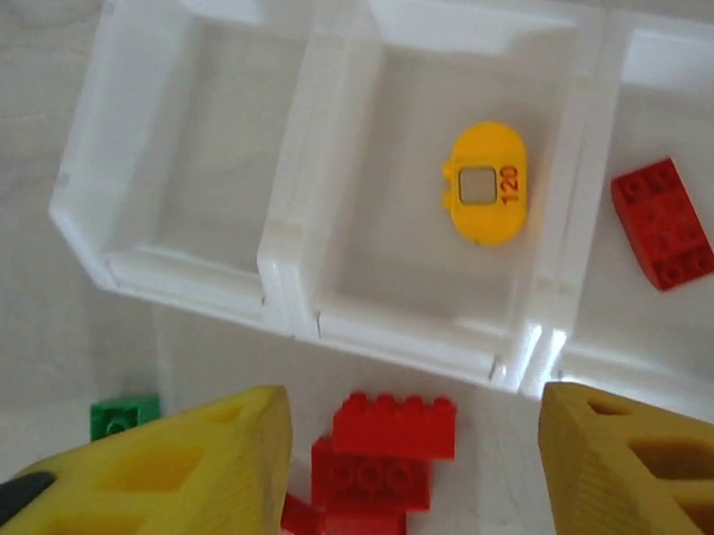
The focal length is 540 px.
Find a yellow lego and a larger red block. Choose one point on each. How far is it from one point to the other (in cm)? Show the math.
Yellow lego: at (486, 172), depth ≈ 28.0 cm
Larger red block: at (670, 245), depth ≈ 27.7 cm
Difference across the image ≈ 10.1 cm
Depth difference = 28.0 - 27.7 = 0.3 cm
Distance = √(difference across the image² + depth difference²) = √(10.1² + 0.3²) = 10.1 cm
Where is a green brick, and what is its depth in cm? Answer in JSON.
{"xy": [112, 415], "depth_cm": 31.2}
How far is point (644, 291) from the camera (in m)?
0.296
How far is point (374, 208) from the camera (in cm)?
31.9
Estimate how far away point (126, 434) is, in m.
0.072
